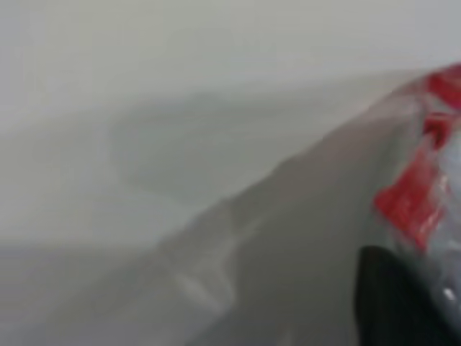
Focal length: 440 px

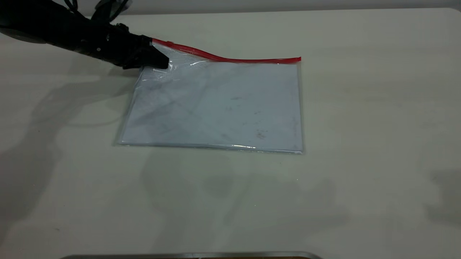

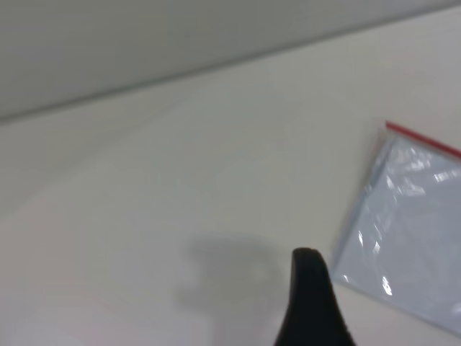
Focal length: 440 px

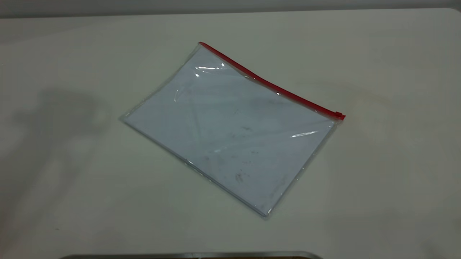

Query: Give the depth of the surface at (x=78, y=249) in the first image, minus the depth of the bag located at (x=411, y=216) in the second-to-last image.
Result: -0.49 metres.
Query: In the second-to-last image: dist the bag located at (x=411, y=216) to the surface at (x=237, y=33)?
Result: 0.34 metres.
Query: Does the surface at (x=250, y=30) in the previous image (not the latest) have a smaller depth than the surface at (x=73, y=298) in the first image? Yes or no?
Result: No.
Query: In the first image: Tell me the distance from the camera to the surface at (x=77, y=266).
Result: 0.12 metres.
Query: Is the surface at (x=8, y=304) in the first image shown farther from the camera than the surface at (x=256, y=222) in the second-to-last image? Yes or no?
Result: No.
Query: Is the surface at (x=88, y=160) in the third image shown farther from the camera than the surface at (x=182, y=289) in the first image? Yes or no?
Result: Yes.
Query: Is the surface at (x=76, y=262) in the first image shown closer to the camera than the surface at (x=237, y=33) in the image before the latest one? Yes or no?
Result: Yes.
